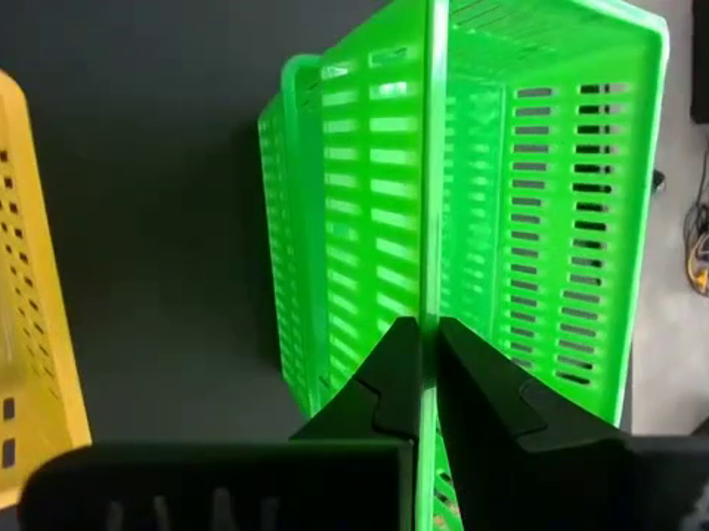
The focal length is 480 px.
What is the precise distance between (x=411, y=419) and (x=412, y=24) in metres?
0.08

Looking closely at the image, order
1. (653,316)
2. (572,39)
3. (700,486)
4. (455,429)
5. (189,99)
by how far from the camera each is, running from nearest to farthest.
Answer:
(700,486) → (455,429) → (572,39) → (189,99) → (653,316)

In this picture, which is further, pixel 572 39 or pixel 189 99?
pixel 189 99

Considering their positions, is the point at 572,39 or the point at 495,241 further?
the point at 495,241

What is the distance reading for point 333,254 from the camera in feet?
0.52

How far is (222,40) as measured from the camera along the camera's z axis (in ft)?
0.65

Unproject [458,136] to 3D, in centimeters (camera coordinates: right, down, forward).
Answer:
(4.6, -5.7, 21.1)

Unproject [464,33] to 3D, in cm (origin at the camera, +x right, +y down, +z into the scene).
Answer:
(3.6, -7.6, 15.4)

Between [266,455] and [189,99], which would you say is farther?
[189,99]

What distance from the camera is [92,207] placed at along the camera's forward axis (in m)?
0.19

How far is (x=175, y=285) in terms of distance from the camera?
8.25 inches

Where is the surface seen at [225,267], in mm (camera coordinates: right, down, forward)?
(-57, 1, 219)

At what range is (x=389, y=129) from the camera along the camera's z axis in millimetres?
115

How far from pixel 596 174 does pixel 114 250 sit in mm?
187

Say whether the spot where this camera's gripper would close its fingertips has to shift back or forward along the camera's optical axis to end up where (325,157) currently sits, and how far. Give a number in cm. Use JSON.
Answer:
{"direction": "forward", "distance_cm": 4.8}

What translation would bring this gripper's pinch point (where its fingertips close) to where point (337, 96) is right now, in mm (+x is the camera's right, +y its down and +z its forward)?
(-24, -68, 34)

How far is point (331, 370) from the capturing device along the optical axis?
0.17 m

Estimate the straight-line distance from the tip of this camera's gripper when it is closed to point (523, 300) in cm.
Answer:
11.2

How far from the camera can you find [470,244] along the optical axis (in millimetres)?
220

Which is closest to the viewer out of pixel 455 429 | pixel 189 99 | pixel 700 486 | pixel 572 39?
pixel 700 486

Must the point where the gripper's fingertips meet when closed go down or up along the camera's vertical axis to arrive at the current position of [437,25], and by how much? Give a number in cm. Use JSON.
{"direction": "up", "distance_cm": 6.6}

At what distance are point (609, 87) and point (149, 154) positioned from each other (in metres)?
0.17

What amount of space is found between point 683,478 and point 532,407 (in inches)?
1.24

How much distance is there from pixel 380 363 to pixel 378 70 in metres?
0.07

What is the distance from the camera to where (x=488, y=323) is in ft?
0.72

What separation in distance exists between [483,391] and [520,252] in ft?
0.48

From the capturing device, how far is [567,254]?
18.6 cm
